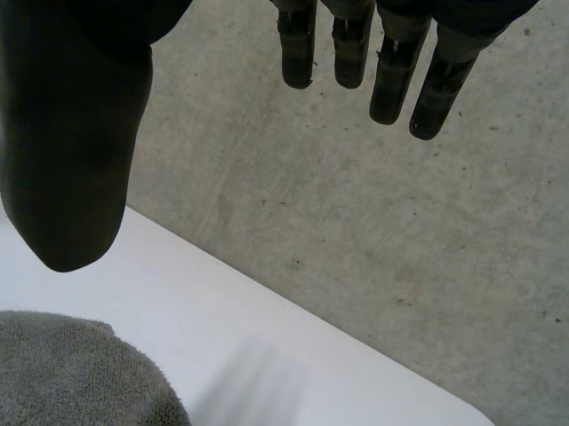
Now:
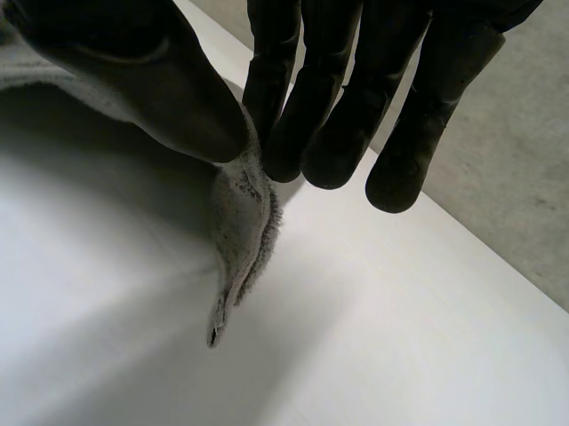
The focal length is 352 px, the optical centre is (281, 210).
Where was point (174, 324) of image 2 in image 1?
out of view
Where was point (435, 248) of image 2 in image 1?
[323, 389]
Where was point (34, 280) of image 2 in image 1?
out of view
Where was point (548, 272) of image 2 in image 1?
[422, 359]
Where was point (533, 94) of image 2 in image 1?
[369, 215]
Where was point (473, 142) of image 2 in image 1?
[335, 259]
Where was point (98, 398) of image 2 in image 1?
out of view
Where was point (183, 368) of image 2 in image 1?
out of view
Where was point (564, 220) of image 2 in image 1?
[420, 313]
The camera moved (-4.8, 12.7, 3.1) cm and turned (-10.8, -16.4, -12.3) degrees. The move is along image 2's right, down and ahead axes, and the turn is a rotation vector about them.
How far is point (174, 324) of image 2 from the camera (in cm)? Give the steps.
Match in image 1: out of view, so can't triangulate
Depth by eye ≈ 18.0 cm
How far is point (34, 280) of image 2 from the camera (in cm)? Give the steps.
Match in image 1: out of view, so can't triangulate
Depth by eye ≈ 16.0 cm
